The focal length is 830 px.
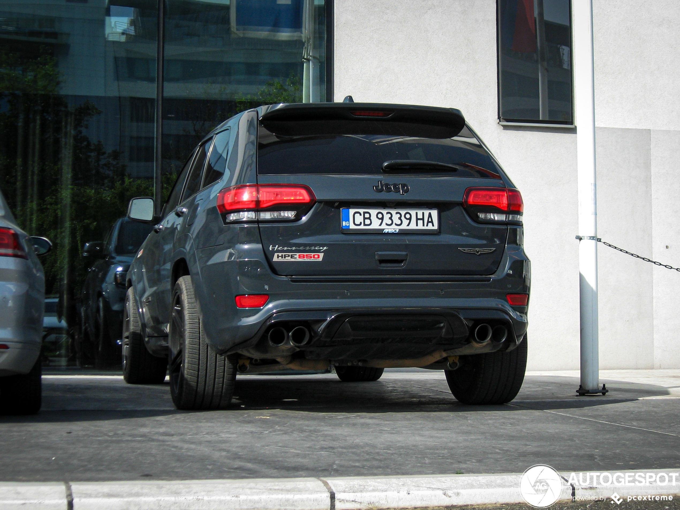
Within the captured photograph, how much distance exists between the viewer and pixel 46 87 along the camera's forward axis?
916cm

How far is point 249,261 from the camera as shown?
4484 millimetres

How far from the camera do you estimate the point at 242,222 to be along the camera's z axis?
4539mm

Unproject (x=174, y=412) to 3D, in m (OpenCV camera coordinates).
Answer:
(-1.02, 0.97, 5.13)

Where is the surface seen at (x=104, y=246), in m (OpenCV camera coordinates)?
(-2.58, -0.09, 9.14)

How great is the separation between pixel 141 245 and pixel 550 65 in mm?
5873

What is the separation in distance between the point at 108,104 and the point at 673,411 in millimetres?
6641

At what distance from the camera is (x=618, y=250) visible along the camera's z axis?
10.4 meters

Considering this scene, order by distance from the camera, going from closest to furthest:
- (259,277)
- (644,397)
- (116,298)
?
(259,277)
(644,397)
(116,298)

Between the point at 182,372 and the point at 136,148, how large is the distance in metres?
4.91

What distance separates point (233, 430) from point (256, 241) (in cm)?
101

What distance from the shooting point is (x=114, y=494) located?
2822 mm

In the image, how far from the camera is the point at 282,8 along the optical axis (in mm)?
9938

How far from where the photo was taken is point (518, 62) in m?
10.5

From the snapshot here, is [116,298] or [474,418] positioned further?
[116,298]

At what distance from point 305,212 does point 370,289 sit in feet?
1.81

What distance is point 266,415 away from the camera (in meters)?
5.01

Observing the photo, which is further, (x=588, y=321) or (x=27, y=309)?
(x=588, y=321)

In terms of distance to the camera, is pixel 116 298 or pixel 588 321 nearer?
pixel 588 321

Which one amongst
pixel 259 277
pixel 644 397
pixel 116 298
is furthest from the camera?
pixel 116 298

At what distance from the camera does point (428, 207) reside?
470 centimetres

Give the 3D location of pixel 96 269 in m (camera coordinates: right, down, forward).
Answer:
(-2.67, 0.16, 9.12)

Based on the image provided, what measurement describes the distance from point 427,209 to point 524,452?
151 cm
